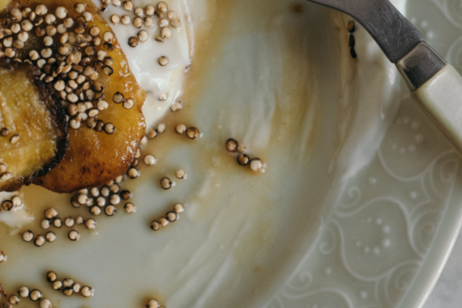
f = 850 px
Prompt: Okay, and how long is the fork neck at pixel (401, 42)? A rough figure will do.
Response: close to 2 cm

